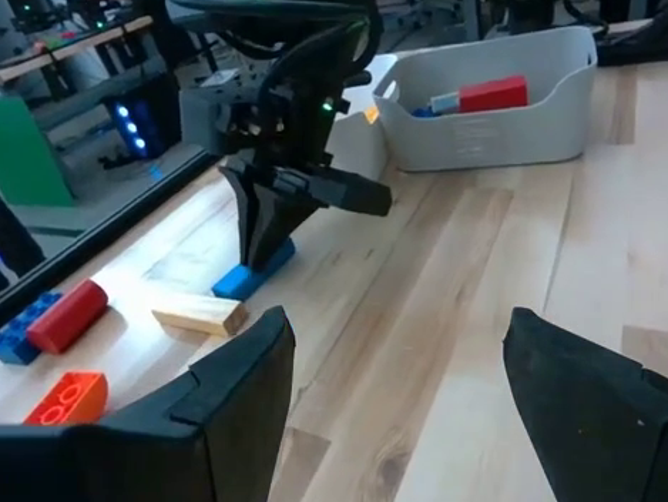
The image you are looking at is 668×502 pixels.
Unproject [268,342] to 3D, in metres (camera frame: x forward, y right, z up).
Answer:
(0.086, -0.012, -0.017)

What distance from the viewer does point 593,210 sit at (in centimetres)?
33.9

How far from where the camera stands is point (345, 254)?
37.8cm

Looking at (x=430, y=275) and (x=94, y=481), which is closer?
(x=94, y=481)

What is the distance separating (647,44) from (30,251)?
2416 millimetres

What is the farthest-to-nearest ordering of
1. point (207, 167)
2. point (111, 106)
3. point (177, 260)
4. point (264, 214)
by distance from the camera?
point (111, 106) → point (207, 167) → point (177, 260) → point (264, 214)

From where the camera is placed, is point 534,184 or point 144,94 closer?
point 534,184

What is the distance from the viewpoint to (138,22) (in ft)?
12.96

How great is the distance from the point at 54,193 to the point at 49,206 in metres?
0.16

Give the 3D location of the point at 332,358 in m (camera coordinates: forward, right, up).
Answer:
(0.290, -0.001, -0.068)

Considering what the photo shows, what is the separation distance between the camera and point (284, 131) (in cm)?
31.4

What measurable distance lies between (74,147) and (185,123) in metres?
4.40

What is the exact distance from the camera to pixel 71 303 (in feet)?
1.27

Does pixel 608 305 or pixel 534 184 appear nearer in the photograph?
pixel 608 305

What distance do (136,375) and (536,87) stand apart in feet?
1.55

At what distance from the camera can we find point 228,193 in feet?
1.78

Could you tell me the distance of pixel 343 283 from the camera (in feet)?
1.14

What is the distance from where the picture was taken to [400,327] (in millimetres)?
295

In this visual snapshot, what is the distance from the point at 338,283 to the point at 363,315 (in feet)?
0.15

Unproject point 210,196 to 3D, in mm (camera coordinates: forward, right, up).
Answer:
(549, -145, 64)

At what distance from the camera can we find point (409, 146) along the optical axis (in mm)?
445

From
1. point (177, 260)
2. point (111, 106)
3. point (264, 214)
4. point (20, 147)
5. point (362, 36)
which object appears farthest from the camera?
point (111, 106)

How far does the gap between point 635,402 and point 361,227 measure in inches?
13.65
